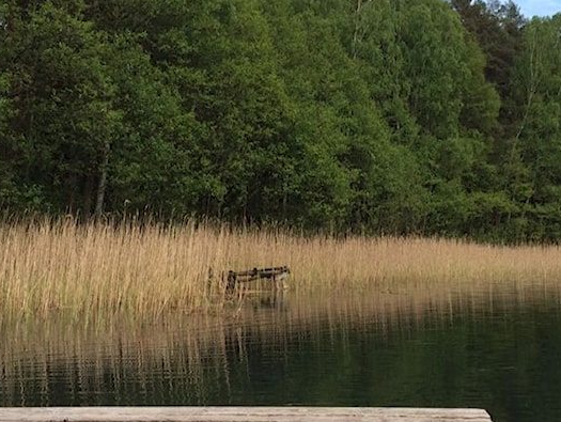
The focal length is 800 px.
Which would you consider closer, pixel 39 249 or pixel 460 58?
pixel 39 249

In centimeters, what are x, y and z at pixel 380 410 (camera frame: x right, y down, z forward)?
(65, 130, 524)

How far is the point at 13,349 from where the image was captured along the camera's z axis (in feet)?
34.1

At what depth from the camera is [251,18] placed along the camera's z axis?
29121 millimetres

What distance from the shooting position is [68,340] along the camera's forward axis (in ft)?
37.3

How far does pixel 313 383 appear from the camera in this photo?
28.5 ft

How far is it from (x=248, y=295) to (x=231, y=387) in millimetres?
10378

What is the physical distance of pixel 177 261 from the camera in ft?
52.1

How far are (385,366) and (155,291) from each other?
6224mm

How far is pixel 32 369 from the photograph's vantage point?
911 centimetres

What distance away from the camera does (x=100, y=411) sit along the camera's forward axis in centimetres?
513

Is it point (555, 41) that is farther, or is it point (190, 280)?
point (555, 41)

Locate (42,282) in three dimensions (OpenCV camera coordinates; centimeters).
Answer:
(-406, 122, 1379)

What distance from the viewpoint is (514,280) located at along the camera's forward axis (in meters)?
28.2

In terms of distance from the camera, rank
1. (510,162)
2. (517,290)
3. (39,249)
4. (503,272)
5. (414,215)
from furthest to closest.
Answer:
(510,162) > (414,215) > (503,272) > (517,290) > (39,249)

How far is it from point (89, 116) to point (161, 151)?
2.48 metres

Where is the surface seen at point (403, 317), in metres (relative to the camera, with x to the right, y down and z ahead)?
(2.33, 2.02, 15.23)

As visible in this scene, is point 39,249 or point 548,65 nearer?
point 39,249

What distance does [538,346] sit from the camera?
11818mm

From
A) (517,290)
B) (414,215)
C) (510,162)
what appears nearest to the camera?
(517,290)

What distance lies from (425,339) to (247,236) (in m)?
9.75

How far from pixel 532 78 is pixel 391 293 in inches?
1394

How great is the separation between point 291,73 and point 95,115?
12.7m
